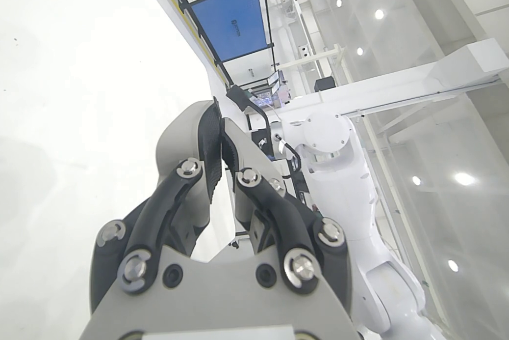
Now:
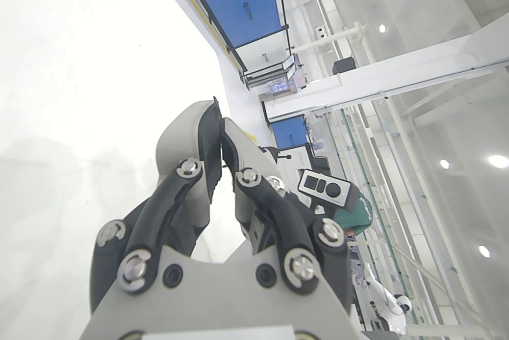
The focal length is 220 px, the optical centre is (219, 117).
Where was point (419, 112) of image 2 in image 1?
[392, 130]
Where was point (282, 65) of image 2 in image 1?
[267, 81]
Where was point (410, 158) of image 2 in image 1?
[385, 174]
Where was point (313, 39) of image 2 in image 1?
[297, 57]
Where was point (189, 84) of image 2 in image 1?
[180, 96]
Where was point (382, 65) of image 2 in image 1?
[359, 85]
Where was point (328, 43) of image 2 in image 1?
[311, 62]
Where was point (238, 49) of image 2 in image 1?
[225, 63]
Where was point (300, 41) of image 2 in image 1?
[285, 58]
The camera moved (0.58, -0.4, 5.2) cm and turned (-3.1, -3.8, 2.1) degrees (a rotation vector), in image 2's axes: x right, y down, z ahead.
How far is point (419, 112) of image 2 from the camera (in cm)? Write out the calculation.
Match in image 1: (392, 130)
Lens distortion: small
Without the rotation = (392, 130) rotated by (3.1, 3.8, -2.1) degrees = (417, 112)
Parallax in x = 417 − 419 = -2 px, too small to triangulate
Depth by eye ≈ 367.4 cm
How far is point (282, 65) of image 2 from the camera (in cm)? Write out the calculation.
Match in image 1: (267, 81)
Lens distortion: small
Without the rotation = (267, 81) rotated by (3.1, 3.8, -2.1) degrees = (282, 66)
Parallax in y = 66 − 65 = 1 px, too small to triangulate
Depth by eye ≈ 380.5 cm
